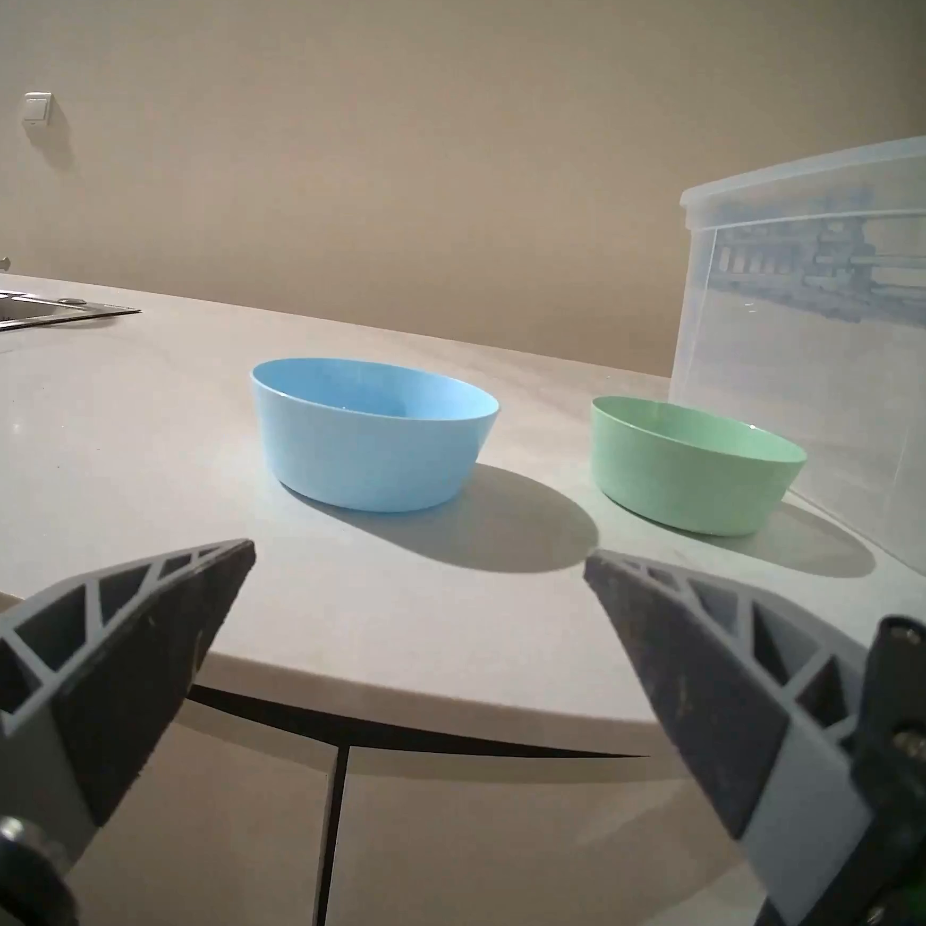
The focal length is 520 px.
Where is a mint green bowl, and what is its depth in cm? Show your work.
Position in the image: (701, 472)
Edges: (592, 441), (783, 496)
Size in the image = √((783 − 592)² + (496 − 441)²) = 199 px
Actual size ≈ 9.6 cm
Depth = focal length × actual size / size in the image = 520 × 9.6 / 199 = 25.1 cm
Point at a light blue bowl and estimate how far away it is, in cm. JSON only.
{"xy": [361, 435], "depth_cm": 19.5}
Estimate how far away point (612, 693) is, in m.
0.133
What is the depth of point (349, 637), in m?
0.141
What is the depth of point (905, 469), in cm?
24.6
